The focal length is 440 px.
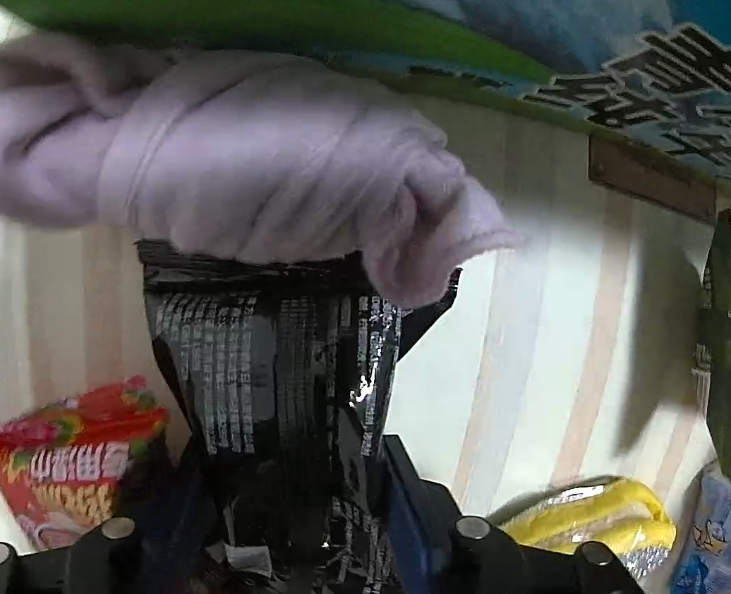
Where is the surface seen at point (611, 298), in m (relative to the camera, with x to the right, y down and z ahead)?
(0.102, -0.001, 0.158)

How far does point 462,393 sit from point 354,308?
0.278 ft

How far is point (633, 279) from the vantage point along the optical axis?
0.513 ft

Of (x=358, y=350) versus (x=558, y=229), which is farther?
(x=558, y=229)

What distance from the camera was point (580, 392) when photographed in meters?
0.165

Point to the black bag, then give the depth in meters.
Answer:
(283,417), 0.093 meters

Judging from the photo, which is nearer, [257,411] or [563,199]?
[257,411]

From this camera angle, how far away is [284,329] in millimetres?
91

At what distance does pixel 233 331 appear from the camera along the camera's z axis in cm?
9.0

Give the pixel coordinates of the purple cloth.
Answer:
[205,156]

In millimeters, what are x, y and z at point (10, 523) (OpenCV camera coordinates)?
(-175, 115, 141)

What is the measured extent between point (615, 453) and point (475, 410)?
0.276 feet

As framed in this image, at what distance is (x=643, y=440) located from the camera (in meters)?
0.173

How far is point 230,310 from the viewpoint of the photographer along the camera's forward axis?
0.293 ft

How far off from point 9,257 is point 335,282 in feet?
0.455

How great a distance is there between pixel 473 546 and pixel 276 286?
0.216ft

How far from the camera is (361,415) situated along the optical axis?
9.4 centimetres

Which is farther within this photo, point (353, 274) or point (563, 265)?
point (563, 265)

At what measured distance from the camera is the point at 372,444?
0.095 m
